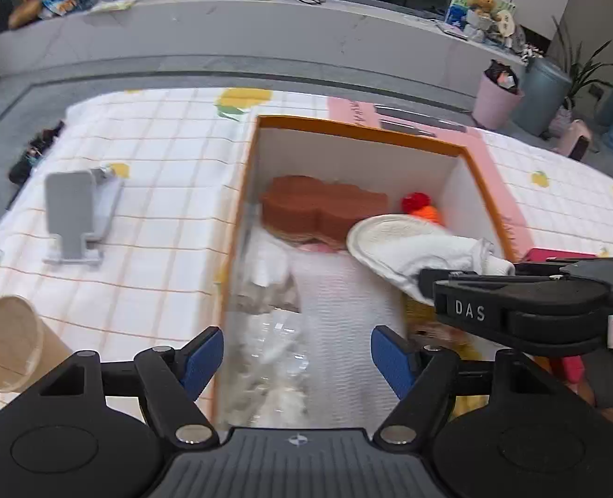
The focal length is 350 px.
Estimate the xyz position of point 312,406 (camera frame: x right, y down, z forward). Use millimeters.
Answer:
(4, 104, 214)

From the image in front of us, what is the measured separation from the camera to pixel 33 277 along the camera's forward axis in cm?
28.6

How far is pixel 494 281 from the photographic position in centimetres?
13.7

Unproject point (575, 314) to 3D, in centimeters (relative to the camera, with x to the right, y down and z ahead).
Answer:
(9.2, 2.2, 9.2)

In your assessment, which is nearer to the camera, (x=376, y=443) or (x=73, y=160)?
(x=376, y=443)

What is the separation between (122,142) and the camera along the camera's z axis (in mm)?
424

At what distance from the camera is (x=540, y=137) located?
1539 mm

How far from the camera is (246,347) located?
0.239m

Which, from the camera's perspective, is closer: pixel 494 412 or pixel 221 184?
pixel 494 412

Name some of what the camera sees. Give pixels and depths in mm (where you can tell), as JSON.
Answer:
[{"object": "grey phone stand", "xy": [77, 214], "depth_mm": 297}, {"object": "orange-rimmed box", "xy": [361, 131], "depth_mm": 316}, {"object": "brown sponge", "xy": [319, 209], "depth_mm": 304}, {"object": "cream towel slipper", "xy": [412, 247], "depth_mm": 222}, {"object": "white mesh cloth", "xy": [342, 307]}, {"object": "paper cup", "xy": [7, 349], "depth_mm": 195}]

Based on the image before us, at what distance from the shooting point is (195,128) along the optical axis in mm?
456

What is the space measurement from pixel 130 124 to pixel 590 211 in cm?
82.5

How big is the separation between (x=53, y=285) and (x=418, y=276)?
337 mm

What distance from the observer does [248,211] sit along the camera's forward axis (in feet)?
0.953

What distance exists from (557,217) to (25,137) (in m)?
1.699

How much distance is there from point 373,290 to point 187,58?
5.439ft

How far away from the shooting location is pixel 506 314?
113 mm

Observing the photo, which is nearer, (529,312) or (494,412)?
(494,412)
